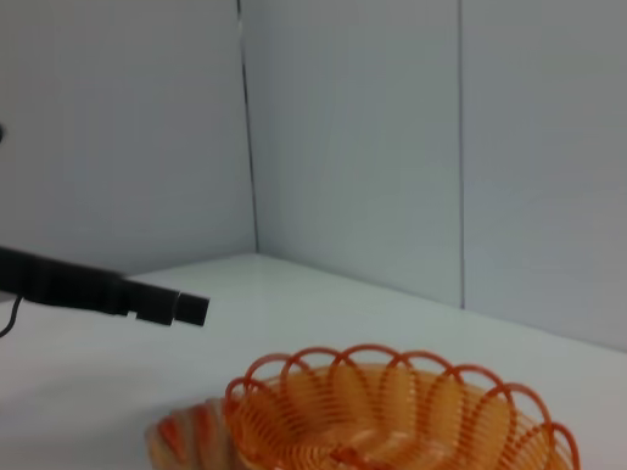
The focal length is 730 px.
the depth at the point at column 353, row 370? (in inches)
17.5
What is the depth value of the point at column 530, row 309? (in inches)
25.6
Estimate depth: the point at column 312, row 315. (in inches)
28.7
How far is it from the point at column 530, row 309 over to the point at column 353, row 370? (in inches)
10.4
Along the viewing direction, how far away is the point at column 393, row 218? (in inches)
30.7
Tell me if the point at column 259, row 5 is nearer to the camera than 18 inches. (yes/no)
No
